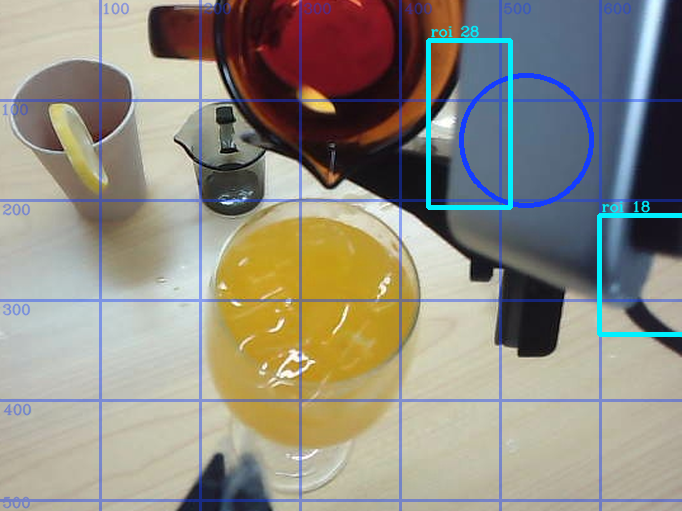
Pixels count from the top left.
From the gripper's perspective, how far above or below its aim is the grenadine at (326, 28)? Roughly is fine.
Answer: Up 6 cm
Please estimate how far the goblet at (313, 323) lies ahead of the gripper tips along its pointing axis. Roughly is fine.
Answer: About 7 cm
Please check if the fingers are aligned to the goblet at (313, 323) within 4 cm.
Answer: Yep
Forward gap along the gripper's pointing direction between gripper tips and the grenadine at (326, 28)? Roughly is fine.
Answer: About 10 cm
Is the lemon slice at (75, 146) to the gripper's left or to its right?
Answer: Left
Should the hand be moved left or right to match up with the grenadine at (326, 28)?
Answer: Right
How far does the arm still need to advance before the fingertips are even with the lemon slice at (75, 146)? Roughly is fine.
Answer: About 23 cm
